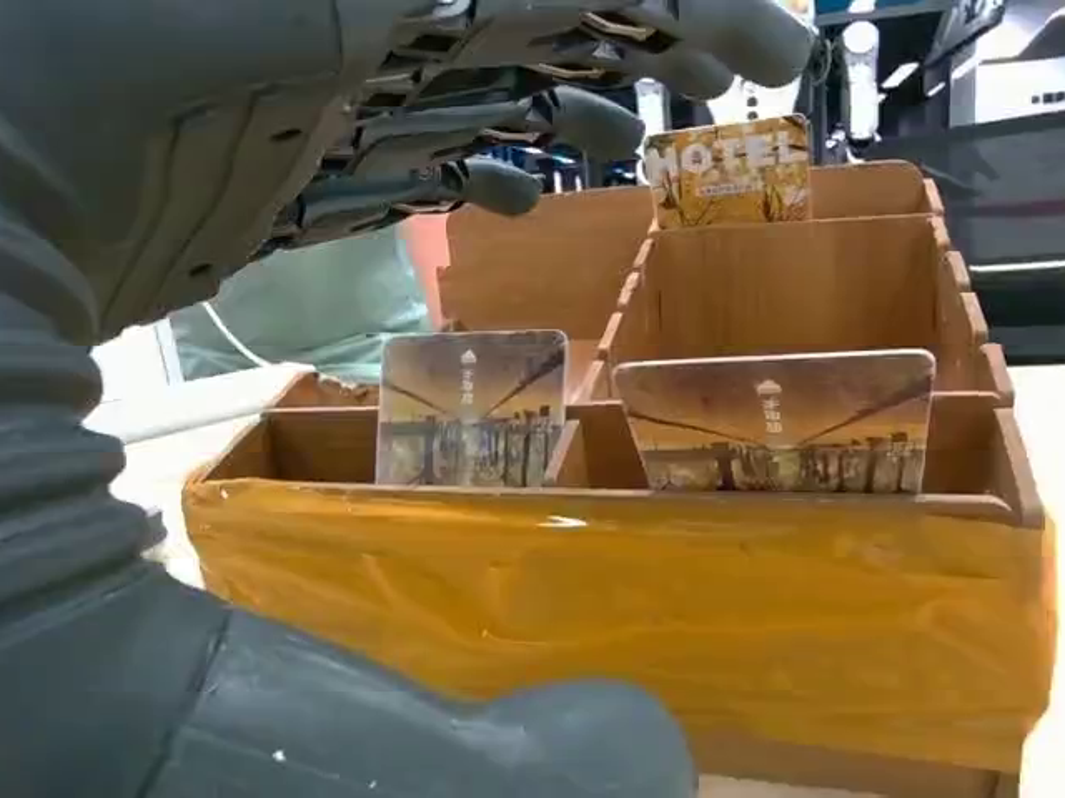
Q1. Can I get the width of the back card? Give it in centimeters. A rough figure will do. Digits only.
A1. 4

Q2. Work out how long the back card is. Give it in centimeters. A rough figure will do. Digits only.
A2. 6

